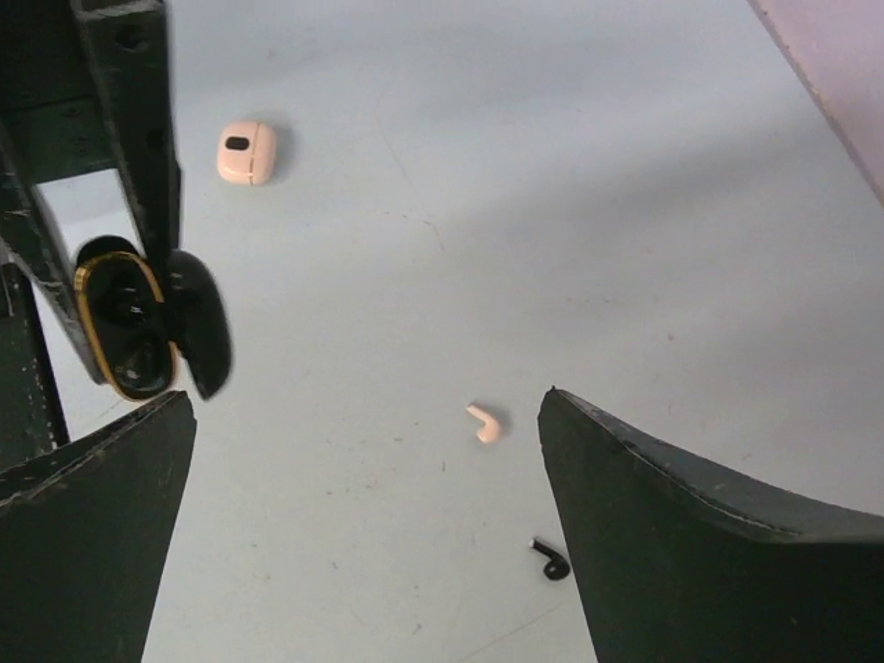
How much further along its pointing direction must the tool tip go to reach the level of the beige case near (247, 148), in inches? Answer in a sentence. Moving straight along its axis, the tool tip reaches the level of the beige case after 12.8 inches.
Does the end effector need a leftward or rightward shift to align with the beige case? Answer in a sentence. Horizontally, the beige case is offset from the gripper to the left.
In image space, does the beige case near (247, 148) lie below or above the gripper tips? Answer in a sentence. In the image, the beige case near (247, 148) is above the gripper tips.
